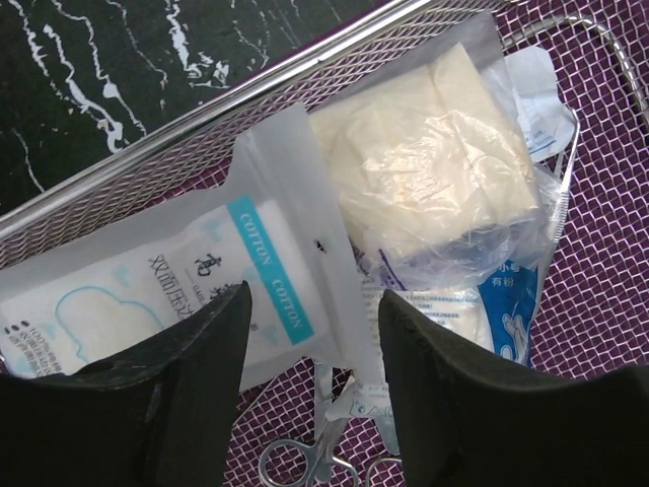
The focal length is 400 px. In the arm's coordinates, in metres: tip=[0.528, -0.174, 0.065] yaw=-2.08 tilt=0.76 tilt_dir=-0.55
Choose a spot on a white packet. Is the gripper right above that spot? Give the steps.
White packet: at (82, 301)
Spot straight below the gripper: (312, 290)
Error right in the picture ≈ -0.085 m
Error up in the picture ≈ -0.001 m
Picture right, in the arm's axes = (cos(yaw), sin(yaw)) = (cos(-2.08), sin(-2.08)) = (-0.487, -0.873)
Picture up, in the arm's axes = (-sin(yaw), cos(yaw)) = (0.873, -0.487)
Move = error right × picture right + error up × picture up = -0.085 × (-0.487, -0.873) + (-0.001) × (0.873, -0.487) = (0.041, 0.075) m
Target = tip + move = (0.528, -0.174) + (0.041, 0.075) = (0.569, -0.099) m
Length of the move = √(0.041² + 0.075²) = 0.085 m
Lined up (within 0.02 m)? 0.085 ≥ 0.02, so no
